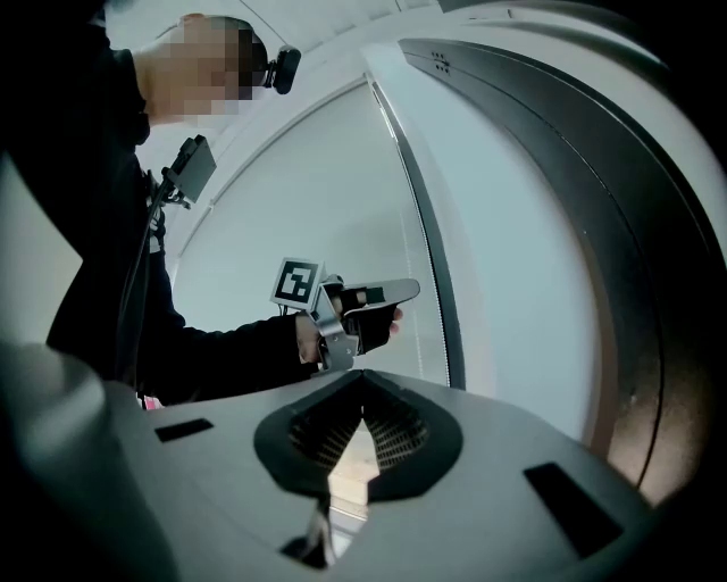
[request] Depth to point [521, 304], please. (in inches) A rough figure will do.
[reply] 10 in, roughly.
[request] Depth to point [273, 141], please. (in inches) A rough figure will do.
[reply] 35 in, roughly.
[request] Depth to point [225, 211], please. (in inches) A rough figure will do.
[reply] 42 in, roughly.
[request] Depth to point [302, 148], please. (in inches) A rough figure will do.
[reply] 29 in, roughly.
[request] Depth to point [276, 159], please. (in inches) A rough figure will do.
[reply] 33 in, roughly.
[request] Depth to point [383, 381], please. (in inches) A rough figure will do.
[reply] 4 in, roughly.
